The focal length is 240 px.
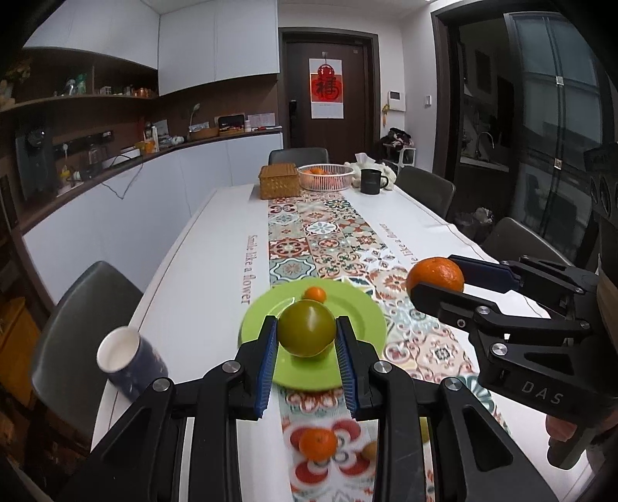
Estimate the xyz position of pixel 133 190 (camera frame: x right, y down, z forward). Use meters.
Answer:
(-0.953, -0.399, 1.009)

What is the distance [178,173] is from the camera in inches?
63.42

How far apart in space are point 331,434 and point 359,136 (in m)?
2.56

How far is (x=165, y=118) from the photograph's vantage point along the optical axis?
5.324 ft

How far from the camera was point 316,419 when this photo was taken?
242mm

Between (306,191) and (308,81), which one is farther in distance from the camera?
(308,81)

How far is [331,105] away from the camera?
1.99m

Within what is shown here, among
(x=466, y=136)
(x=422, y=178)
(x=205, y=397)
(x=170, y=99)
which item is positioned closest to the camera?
(x=205, y=397)

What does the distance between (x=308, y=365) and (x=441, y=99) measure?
6.812 ft

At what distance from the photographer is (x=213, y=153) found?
1.68m

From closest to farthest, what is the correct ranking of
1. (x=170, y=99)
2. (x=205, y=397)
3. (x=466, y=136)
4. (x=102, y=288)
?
(x=205, y=397), (x=102, y=288), (x=170, y=99), (x=466, y=136)

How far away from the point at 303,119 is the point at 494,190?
2.13 metres

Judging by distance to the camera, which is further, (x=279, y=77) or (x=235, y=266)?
(x=279, y=77)

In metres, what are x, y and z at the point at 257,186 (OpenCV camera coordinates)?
(-0.235, -0.367, 1.085)

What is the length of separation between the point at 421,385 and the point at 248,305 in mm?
377

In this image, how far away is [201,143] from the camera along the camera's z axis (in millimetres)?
1616

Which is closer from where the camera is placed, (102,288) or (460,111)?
(102,288)

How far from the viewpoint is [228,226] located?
710mm

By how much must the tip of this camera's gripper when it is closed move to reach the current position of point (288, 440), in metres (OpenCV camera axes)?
(-0.021, 0.172, 0.088)

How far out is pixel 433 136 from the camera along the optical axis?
158.5 centimetres

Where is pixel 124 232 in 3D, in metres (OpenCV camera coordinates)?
(-0.919, -0.152, 0.936)

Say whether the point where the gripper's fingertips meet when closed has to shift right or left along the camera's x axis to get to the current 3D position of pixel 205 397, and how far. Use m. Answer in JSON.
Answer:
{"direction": "left", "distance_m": 0.033}

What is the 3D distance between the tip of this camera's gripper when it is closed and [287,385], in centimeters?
17.8

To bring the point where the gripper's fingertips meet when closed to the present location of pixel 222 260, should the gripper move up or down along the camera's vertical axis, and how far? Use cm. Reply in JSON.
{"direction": "up", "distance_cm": 3.9}

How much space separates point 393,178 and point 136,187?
1.37 m

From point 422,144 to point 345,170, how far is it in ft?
4.23

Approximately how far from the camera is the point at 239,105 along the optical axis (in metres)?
1.72
